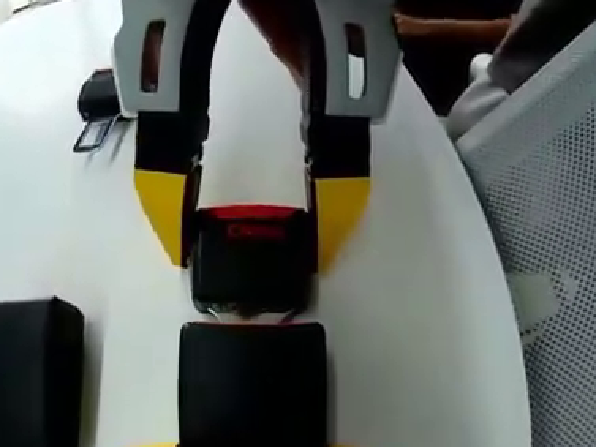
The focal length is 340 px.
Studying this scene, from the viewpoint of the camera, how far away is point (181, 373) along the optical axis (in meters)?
0.095

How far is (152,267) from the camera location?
0.142 metres

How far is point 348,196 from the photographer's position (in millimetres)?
128

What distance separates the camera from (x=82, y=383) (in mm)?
106

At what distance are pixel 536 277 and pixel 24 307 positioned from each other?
274 millimetres

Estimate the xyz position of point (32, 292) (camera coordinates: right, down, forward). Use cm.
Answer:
(-13.0, 2.9, 12.4)

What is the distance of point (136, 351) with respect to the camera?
0.392 feet

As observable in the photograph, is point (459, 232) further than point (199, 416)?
Yes

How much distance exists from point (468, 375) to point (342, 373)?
6.7 cm

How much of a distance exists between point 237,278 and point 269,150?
93mm

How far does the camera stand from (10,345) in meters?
0.083

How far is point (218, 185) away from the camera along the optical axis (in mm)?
174

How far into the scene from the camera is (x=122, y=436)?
9.9cm

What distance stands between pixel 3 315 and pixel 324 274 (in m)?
0.141

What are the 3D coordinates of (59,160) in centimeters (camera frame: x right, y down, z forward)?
(-14.9, -4.8, 17.4)

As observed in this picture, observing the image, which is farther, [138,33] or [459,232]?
[459,232]

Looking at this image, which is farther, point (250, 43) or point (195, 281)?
point (250, 43)

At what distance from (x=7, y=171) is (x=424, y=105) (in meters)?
0.324

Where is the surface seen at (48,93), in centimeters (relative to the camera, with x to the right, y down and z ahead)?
(-20.6, -12.7, 21.7)

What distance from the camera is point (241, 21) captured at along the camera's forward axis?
31.4 centimetres

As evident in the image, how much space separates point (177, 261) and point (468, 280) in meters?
0.150

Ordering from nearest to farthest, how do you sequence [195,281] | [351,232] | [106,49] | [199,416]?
[199,416]
[195,281]
[351,232]
[106,49]

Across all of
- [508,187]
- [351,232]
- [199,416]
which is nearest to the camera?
[199,416]
